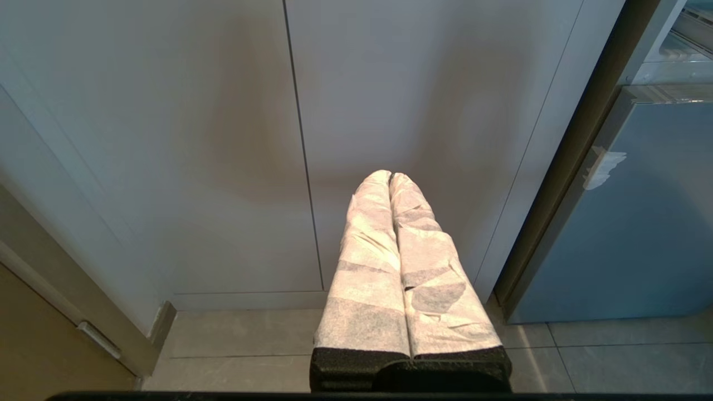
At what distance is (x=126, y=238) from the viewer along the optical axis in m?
0.89

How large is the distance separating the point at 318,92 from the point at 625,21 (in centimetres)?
52.6

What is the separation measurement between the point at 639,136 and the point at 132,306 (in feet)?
3.80

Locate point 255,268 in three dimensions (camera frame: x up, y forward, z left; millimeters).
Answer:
(-178, 1004, 263)

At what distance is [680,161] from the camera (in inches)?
27.15

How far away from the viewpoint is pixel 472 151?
0.76 m

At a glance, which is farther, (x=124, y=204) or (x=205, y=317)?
(x=205, y=317)

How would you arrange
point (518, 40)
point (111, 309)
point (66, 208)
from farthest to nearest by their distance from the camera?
point (111, 309)
point (66, 208)
point (518, 40)

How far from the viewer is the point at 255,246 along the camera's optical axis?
3.088 ft

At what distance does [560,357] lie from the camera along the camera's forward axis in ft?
3.52

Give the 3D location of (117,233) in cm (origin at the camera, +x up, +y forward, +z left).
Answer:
(-7.3, 86.9, 55.0)

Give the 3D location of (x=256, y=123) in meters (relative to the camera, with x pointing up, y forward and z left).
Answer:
(0.148, 0.694, 0.179)

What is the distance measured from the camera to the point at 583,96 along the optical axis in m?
0.72

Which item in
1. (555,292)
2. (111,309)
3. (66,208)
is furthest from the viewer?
(555,292)

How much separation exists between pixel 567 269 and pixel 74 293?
1.11 metres

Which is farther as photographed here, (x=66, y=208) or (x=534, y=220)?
(x=534, y=220)

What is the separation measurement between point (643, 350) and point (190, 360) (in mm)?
1329

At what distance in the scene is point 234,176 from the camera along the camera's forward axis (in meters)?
0.78

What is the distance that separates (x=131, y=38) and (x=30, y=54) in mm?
159

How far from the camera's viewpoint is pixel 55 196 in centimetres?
70.1

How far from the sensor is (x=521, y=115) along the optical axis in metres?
0.71

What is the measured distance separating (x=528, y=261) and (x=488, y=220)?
0.19 meters
